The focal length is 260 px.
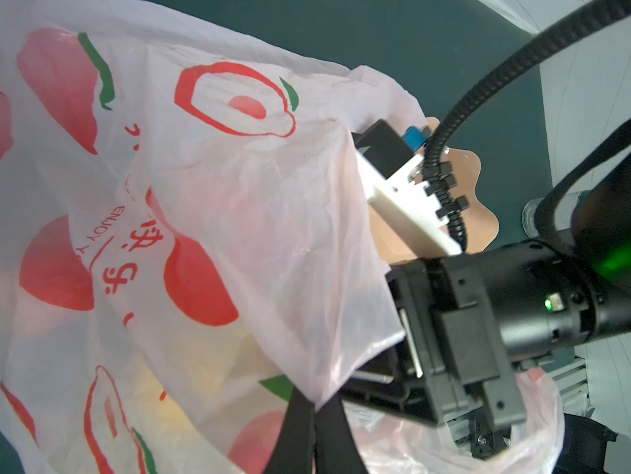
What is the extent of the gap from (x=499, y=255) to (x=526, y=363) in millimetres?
50

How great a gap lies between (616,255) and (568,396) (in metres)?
0.690

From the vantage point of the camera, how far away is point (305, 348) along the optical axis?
8.6cm

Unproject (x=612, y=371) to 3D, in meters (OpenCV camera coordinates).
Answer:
(0.618, 0.262, 0.567)

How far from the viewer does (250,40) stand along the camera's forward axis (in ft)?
0.994

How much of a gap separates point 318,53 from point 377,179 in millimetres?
284

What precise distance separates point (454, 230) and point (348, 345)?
0.109 metres

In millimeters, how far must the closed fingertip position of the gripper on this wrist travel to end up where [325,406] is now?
17

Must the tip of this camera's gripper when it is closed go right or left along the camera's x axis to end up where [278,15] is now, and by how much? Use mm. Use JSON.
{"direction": "left", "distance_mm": 43}

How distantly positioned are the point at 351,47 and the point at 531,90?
0.513 m

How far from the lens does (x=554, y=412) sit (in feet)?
0.454

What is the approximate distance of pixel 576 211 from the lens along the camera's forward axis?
138 millimetres

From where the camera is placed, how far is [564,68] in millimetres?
651

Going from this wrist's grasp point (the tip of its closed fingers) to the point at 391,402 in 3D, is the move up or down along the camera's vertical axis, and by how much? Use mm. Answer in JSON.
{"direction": "down", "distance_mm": 25}

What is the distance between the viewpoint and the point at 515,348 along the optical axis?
12.5 cm

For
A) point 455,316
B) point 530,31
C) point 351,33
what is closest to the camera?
point 455,316

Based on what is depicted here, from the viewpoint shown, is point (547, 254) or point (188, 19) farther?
point (188, 19)

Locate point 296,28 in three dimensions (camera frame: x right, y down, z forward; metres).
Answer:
(-0.024, -0.249, 0.335)

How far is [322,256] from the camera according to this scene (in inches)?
3.95

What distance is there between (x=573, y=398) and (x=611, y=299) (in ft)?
2.272

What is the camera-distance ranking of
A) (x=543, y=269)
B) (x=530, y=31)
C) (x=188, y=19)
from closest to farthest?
(x=543, y=269) → (x=188, y=19) → (x=530, y=31)

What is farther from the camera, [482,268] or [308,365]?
[482,268]

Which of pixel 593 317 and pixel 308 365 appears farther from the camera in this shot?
pixel 593 317

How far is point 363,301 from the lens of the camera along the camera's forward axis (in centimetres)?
9.4

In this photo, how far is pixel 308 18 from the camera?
34.4cm

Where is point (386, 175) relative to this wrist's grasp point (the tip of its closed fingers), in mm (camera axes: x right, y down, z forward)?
(42, -82, 52)

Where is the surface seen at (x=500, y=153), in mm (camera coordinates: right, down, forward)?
(371, -156, 537)
